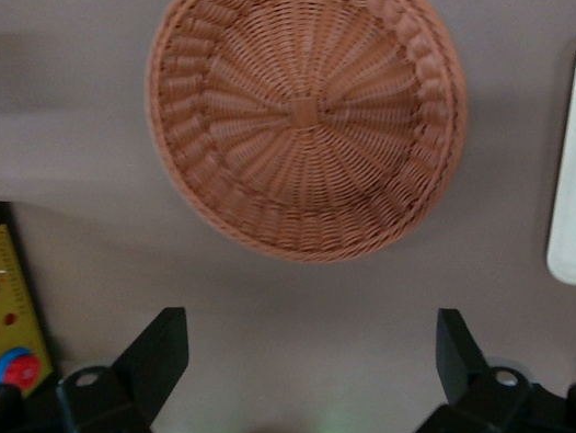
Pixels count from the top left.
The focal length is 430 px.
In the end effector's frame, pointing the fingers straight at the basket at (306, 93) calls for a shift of 3 centimeters left and 9 centimeters up.
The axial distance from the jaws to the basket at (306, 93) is 27 centimeters.
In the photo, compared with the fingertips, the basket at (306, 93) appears higher.
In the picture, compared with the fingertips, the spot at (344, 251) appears higher.
